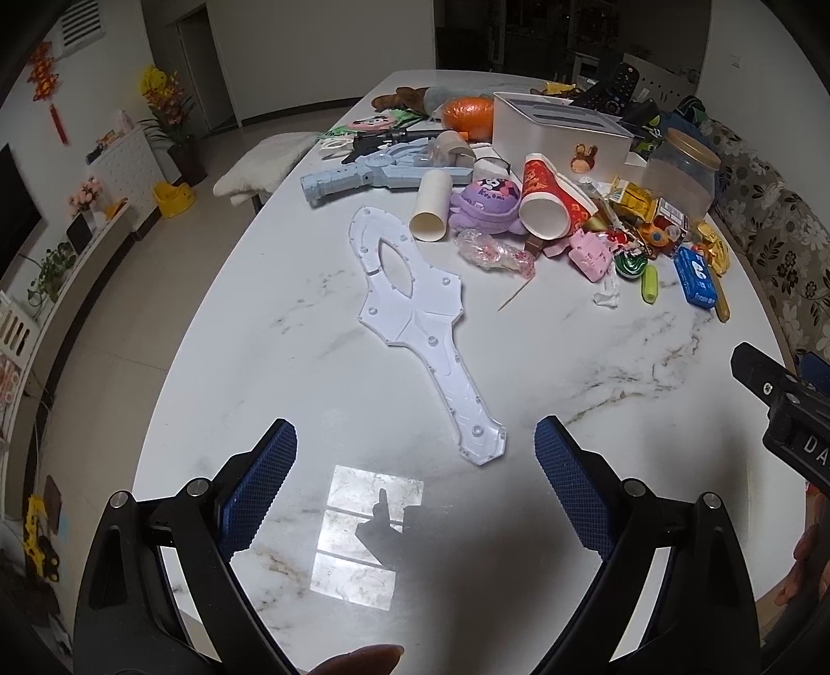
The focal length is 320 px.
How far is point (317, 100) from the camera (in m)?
2.611
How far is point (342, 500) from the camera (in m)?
0.199
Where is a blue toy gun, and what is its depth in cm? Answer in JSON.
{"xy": [374, 177], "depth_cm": 38.4}
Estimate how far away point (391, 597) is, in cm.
16.0
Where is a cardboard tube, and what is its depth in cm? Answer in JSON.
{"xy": [431, 213], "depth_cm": 30.3}
